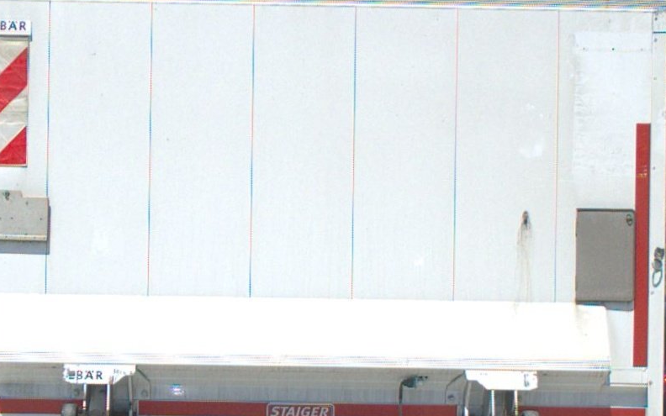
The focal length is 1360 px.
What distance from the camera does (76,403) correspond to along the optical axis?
15.0ft

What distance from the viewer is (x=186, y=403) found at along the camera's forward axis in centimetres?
456

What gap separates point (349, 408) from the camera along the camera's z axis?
15.2ft

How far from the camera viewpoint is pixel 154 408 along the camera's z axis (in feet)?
14.9

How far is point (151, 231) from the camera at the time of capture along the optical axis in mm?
4805

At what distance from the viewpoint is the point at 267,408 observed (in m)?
4.59
